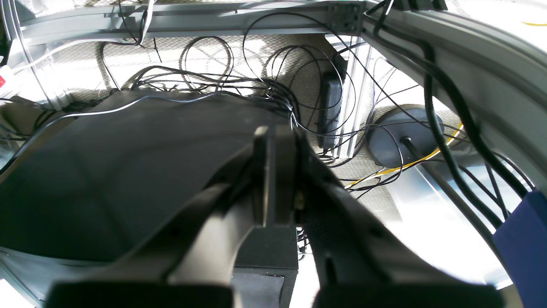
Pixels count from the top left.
Can you measure the spot at pixel x=245, y=54 to the spot at pixel x=418, y=224 (centimetres)? No need to be exact. Reply in plain English.
About 68 centimeters apart.
Which is nearer to us in this shot, the spot at pixel x=245, y=54 or the spot at pixel x=418, y=224? Reply in plain English.
The spot at pixel x=245, y=54 is closer.
If I'm looking through this camera, how far away is the spot at pixel x=49, y=43 (centimetres)? No need to be exact. Reply in plain English.
Depth: 51 centimeters.
How far off is the spot at pixel x=280, y=73 from the spot at pixel x=457, y=155 (centimetres)? No need to be exact. Reply in plain English.
roughly 60 centimeters
How far back from the lens is the spot at pixel x=545, y=279 (centimetres)? No need to be exact. Reply in plain English.
Its depth is about 12 centimeters.
What's the distance from my viewpoint to the spot at pixel x=486, y=114 (centimetres)? No need to be exact. Reply in plain English.
The camera is 17 centimeters from the spot at pixel x=486, y=114.
I need to know which is nearer the camera, the spot at pixel x=457, y=155 or the spot at pixel x=280, y=73. Reply in plain English.
It looks like the spot at pixel x=280, y=73 is nearer.
